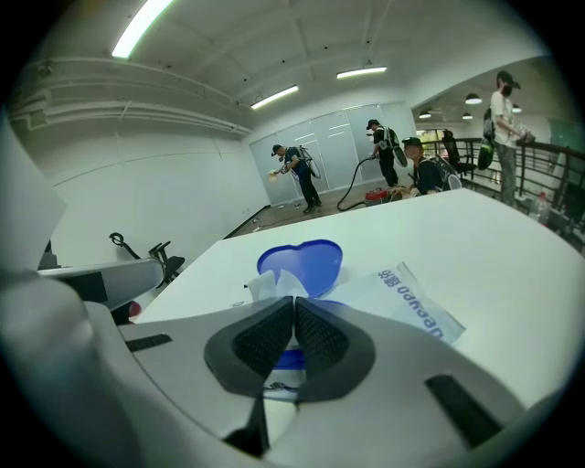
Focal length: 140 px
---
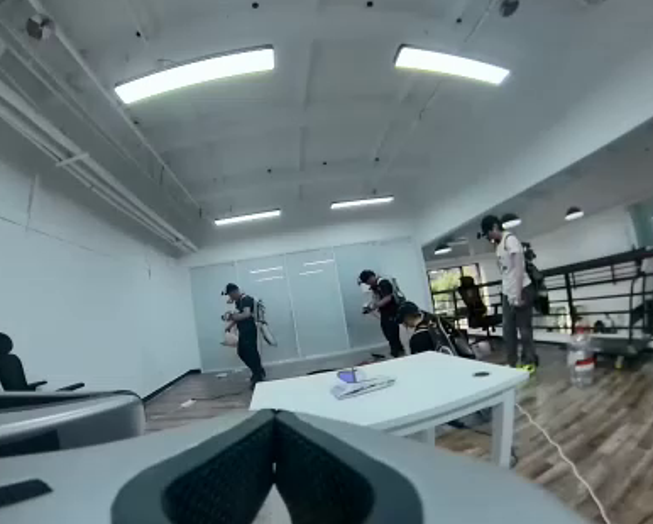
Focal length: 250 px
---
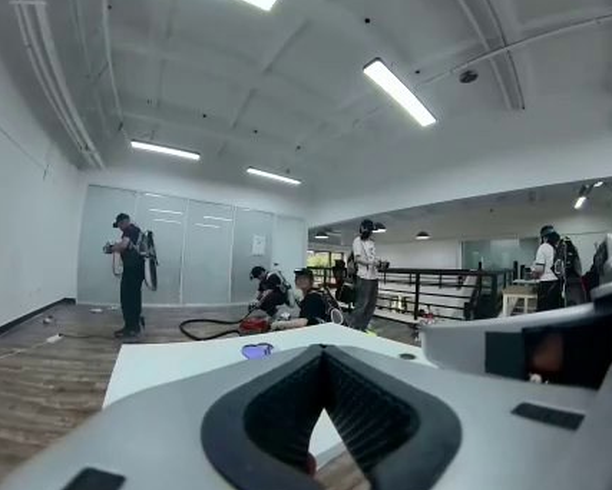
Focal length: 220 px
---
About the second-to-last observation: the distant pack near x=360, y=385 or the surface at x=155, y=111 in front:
the distant pack near x=360, y=385
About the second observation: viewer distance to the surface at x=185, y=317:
4.62m
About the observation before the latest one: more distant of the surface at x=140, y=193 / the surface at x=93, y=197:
the surface at x=140, y=193
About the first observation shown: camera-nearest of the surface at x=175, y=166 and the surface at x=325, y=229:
the surface at x=325, y=229
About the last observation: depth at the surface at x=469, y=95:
2.26m
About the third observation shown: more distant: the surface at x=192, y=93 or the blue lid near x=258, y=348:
the surface at x=192, y=93
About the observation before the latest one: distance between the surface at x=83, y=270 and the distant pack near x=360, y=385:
3.26m
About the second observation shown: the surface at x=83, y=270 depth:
2.18m
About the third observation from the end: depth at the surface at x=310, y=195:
2.99m
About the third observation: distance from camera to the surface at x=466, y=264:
5.89m
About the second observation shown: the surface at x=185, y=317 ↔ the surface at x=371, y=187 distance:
4.95m
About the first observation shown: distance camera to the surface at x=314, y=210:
2.93m
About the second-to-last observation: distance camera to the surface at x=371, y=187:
5.81m
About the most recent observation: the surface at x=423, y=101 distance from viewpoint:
2.63m
